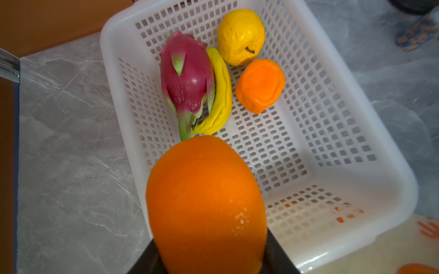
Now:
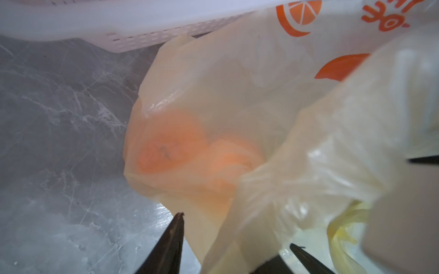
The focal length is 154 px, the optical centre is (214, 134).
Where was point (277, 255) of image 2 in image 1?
on the gripper
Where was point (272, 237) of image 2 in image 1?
moved
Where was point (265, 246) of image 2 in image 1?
moved
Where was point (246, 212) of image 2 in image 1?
moved
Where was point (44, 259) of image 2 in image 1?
out of view
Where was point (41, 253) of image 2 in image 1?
out of view
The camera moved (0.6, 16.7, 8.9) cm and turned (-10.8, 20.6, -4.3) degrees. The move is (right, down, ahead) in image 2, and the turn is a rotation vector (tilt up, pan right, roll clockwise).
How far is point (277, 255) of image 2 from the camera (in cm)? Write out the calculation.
Match in image 1: it moves with the camera, so can't triangulate
Estimated depth ~ 6.2 cm
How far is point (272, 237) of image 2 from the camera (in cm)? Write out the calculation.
Match in image 1: it moved, so can't triangulate
Estimated depth ~ 6.5 cm
